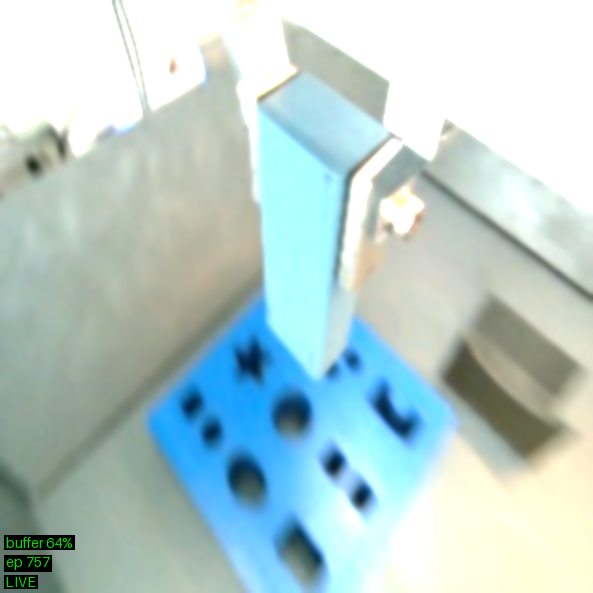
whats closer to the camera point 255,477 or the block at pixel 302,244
The block at pixel 302,244.
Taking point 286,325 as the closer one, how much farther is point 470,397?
~23.1 cm.
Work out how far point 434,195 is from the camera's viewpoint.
~60.2 cm.
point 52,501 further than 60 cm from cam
No.
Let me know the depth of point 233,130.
~47.2 cm.
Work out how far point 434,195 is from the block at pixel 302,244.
~52.9 cm.
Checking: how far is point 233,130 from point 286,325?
~33.9 cm.
